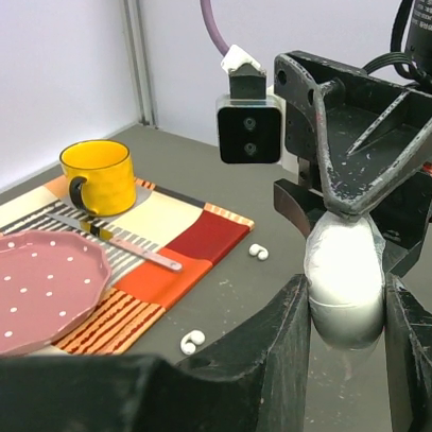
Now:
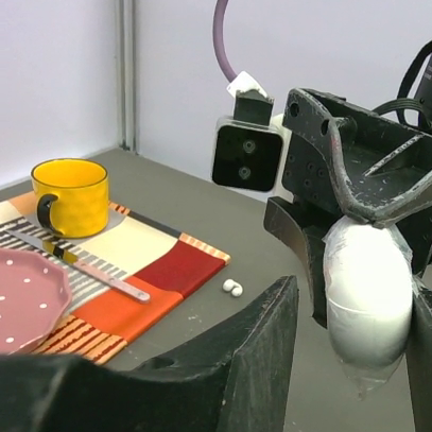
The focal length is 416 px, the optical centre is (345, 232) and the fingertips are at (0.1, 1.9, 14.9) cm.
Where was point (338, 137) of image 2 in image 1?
[322, 110]
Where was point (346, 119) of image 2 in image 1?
[332, 83]
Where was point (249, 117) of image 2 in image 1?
[246, 93]
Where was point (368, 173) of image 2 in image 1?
[352, 149]
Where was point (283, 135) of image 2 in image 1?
[279, 105]
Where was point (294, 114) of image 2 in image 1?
[283, 81]
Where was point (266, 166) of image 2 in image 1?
[270, 139]
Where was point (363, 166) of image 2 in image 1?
[350, 137]
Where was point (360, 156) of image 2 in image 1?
[348, 123]
